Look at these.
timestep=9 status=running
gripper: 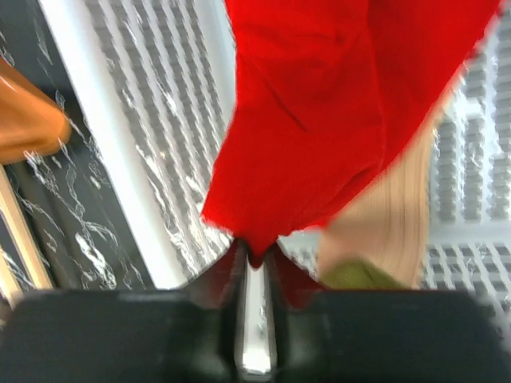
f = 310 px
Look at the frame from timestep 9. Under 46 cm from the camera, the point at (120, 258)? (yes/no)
yes
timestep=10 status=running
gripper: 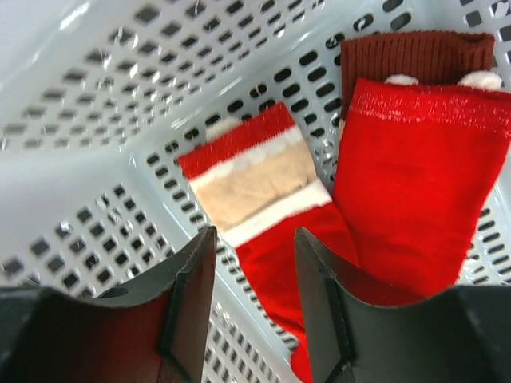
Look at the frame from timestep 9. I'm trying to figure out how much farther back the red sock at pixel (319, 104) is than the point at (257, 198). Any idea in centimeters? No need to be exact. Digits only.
2
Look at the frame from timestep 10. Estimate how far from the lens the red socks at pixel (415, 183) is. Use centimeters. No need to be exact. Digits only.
16
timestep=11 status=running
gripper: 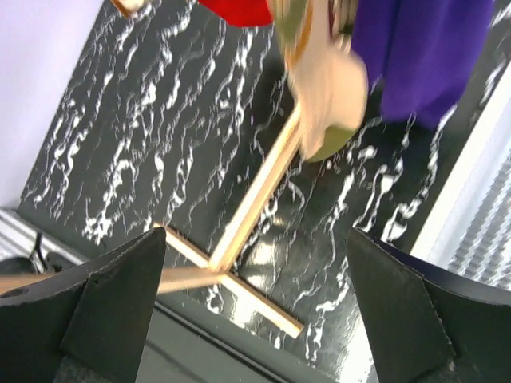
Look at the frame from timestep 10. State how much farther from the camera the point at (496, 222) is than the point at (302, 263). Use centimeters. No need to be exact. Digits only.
6
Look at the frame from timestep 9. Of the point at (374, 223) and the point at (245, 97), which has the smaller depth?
point at (245, 97)
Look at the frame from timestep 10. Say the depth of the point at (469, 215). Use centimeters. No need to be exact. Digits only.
16
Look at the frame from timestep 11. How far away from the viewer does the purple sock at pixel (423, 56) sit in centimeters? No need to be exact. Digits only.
27
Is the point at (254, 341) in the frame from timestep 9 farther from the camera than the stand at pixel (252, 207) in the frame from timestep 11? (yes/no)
no
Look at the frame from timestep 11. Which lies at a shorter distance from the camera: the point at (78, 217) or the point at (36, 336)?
point at (36, 336)
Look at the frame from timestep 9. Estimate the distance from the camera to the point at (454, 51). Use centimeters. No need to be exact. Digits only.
16
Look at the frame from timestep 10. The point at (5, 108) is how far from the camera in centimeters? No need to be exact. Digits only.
10
